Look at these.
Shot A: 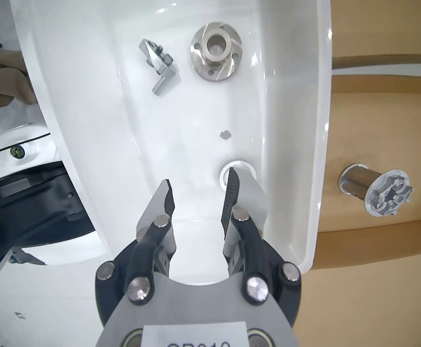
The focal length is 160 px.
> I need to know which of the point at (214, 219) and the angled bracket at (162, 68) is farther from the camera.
The point at (214, 219), it's more distant.
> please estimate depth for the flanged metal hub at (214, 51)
It's roughly 17.3 centimeters from the lens.
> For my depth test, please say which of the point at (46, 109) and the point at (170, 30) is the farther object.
Looks like the point at (46, 109).
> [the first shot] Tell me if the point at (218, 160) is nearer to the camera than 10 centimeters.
no
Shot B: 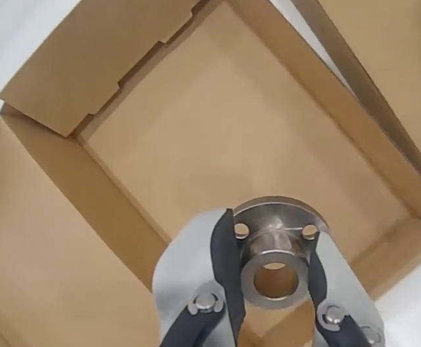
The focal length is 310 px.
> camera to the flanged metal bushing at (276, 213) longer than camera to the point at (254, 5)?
no
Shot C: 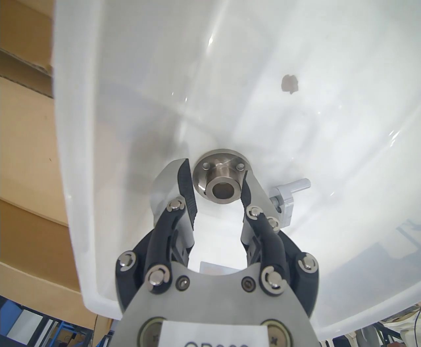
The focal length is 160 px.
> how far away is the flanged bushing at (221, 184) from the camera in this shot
Approximately 12.9 centimeters.
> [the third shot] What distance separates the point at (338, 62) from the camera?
Roughly 9.5 centimeters.
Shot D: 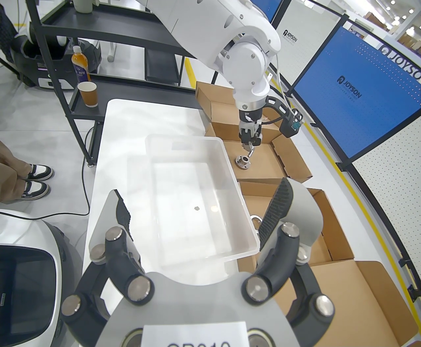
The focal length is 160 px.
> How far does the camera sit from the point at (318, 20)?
Depth: 179.1 centimeters.
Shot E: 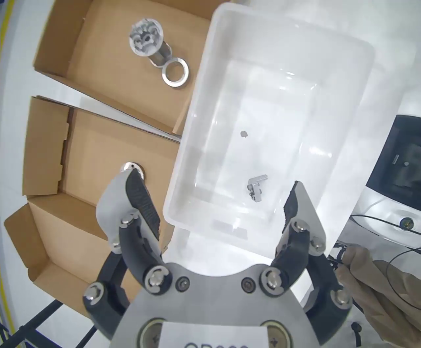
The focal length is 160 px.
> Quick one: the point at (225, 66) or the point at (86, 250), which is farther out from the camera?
It would be the point at (86, 250).
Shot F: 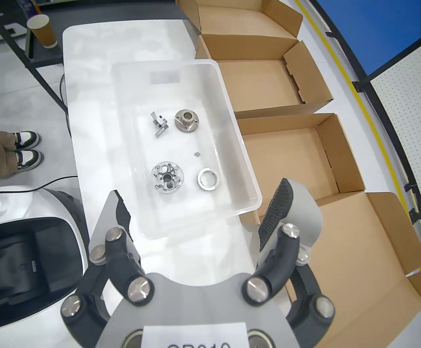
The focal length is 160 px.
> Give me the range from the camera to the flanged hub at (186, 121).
That's 34.6 centimeters.
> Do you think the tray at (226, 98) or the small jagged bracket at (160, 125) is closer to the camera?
the tray
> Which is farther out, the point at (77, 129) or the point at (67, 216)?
The point at (67, 216) is deeper.
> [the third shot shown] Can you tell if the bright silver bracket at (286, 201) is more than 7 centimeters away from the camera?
yes
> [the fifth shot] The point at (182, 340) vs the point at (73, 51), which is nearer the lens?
That would be the point at (182, 340).
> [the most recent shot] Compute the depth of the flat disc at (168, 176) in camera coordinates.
Depth: 28.3 centimeters.
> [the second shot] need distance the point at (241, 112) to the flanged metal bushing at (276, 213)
Close to 18.6 centimeters.
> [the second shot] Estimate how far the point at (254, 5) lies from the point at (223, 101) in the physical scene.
Close to 8.0 centimeters.
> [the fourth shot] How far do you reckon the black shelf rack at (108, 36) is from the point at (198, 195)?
It's about 65.6 centimeters.
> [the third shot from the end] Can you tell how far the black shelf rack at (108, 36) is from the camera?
Roughly 53.2 centimeters.
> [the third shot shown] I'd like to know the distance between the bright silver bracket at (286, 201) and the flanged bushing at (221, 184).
5.9 centimeters or so.
